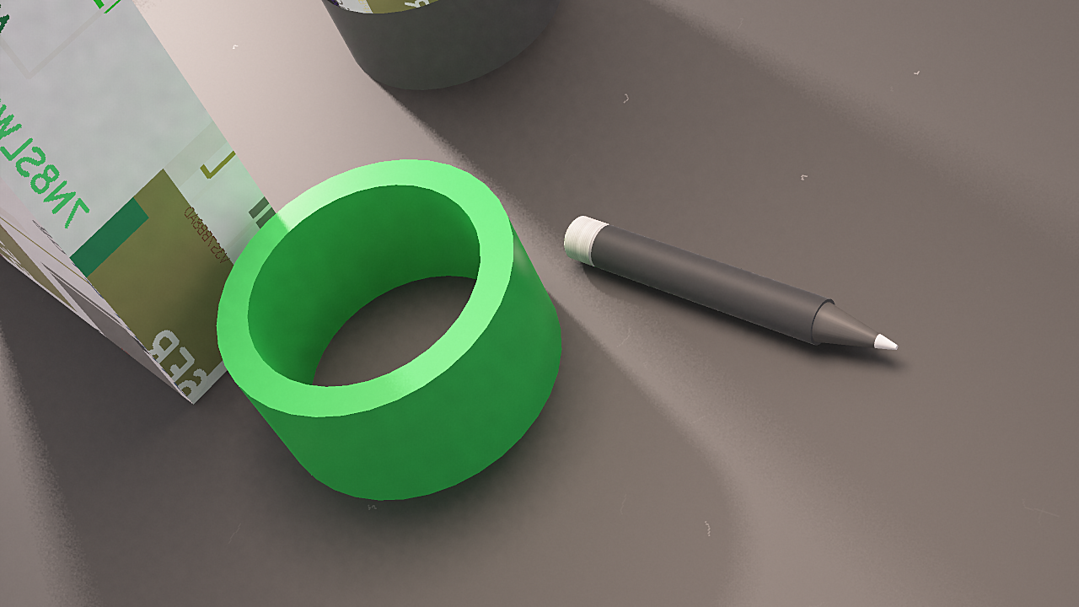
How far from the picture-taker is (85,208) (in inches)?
20.14

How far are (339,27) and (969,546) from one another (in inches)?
12.11

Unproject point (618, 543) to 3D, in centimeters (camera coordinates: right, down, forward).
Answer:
(2.3, 6.9, 49.3)

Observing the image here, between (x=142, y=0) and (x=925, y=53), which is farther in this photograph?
(x=142, y=0)

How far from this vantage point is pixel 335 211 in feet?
1.796

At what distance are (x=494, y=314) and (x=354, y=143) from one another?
0.158 meters

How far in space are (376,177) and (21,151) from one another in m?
0.111

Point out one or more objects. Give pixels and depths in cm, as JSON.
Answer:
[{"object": "marker", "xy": [717, 285], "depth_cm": 52.0}]

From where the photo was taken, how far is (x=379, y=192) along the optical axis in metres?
0.544

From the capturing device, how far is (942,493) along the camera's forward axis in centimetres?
47.0

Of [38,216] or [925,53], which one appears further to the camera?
[925,53]

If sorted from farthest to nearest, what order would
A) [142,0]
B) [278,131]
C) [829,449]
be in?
[142,0]
[278,131]
[829,449]

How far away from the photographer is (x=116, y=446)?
57.7 cm

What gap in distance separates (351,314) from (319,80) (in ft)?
0.397

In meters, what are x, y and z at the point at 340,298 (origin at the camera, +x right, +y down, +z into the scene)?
(-0.066, -0.002, 0.571)

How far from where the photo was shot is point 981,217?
52.2 centimetres

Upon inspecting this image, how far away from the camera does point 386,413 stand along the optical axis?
19.33 inches

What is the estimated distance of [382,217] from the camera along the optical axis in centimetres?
55.3
